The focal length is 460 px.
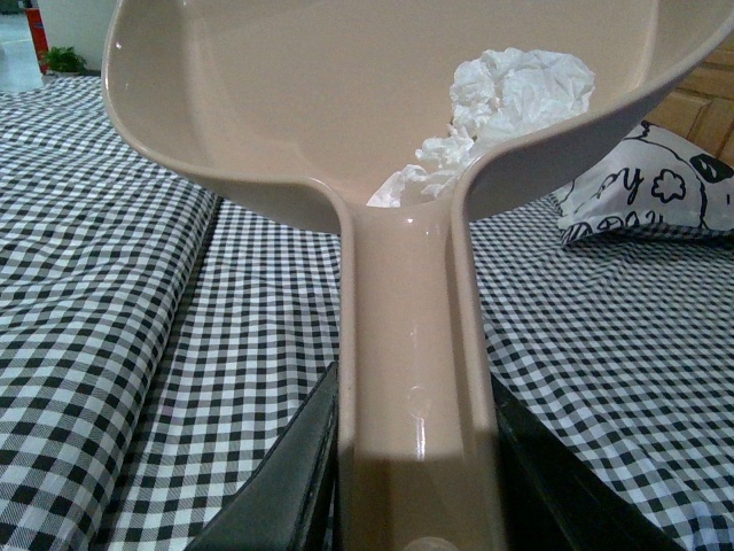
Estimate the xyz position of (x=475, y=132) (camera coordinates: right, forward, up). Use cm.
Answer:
(3.9, 16.3, 5.3)

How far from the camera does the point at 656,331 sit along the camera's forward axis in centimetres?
63.1

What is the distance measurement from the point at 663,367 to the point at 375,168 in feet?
1.789

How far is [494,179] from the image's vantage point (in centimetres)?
10.0

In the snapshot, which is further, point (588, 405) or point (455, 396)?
point (588, 405)

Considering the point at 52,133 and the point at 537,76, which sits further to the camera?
the point at 52,133

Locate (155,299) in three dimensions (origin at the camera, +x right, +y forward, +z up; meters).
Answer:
(-0.219, 0.473, -0.018)

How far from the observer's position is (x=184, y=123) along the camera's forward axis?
193 mm

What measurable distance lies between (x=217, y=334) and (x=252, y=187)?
0.455 meters

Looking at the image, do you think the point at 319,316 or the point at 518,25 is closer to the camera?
the point at 518,25

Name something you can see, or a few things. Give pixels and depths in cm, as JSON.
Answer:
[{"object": "trash", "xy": [505, 109], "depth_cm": 15.9}, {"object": "dustpan handle", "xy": [419, 392], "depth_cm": 8.8}, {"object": "beige dustpan", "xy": [288, 103], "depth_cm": 19.9}]

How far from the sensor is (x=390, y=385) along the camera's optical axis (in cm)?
8.9

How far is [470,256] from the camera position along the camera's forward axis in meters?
0.091

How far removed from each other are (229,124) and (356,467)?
0.170 m

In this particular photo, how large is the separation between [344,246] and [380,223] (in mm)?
15

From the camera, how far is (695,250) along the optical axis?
35.38 inches

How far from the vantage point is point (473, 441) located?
7.7 cm

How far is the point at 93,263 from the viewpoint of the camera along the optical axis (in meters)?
0.503
